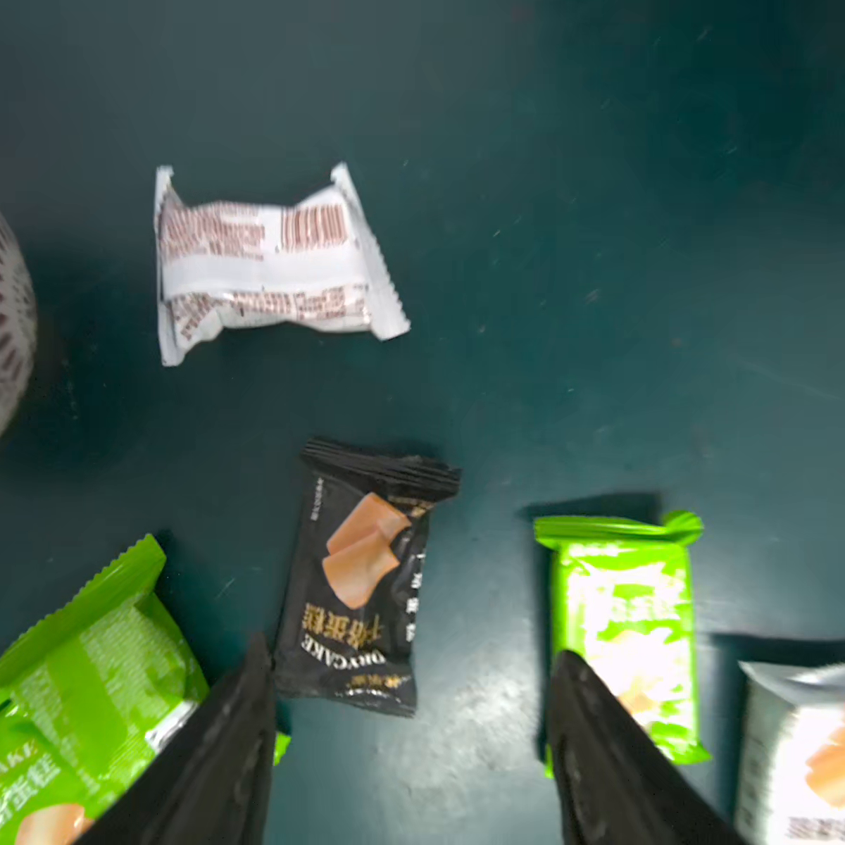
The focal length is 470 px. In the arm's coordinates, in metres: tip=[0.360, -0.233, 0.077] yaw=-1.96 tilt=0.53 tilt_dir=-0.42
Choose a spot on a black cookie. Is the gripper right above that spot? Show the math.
Black cookie: pixel (363, 578)
Spot straight below the gripper: (411, 586)
Gap right in the image: about -0.015 m
Gap up in the image: about 0.003 m
Image right, in the arm's axes = (cos(yaw), sin(yaw)) = (cos(-1.96), sin(-1.96)) = (-0.379, -0.925)
Image up, in the arm's axes = (-sin(yaw), cos(yaw)) = (0.925, -0.379)
Move = gap right * image right + gap up * image up = -0.015 * (-0.379, -0.925) + 0.003 * (0.925, -0.379) = (0.008, 0.013) m
New position = tip + move = (0.360, -0.233) + (0.008, 0.013) = (0.368, -0.220) m
Length of the move = sqrt(0.008^2 + 0.013^2) = 0.015 m
Lined up (within 0.02 m)? 0.015 < 0.02, so yes
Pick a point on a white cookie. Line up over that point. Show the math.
White cookie: pixel (265, 263)
Spot straight below the gripper: (411, 586)
Gap right in the image: about -0.045 m
Gap up in the image: about 0.095 m
Image right, in the arm's axes = (cos(yaw), sin(yaw)) = (cos(-1.96), sin(-1.96)) = (-0.379, -0.925)
Image up, in the arm's axes = (-sin(yaw), cos(yaw)) = (0.925, -0.379)
Move = gap right * image right + gap up * image up = -0.045 * (-0.379, -0.925) + 0.095 * (0.925, -0.379) = (0.105, 0.006) m
New position = tip + move = (0.360, -0.233) + (0.105, 0.006) = (0.465, -0.227) m
Length of the move = sqrt(0.105^2 + 0.006^2) = 0.105 m
Lined up before moving (within 0.02 m)? 0.105 >= 0.02, so no
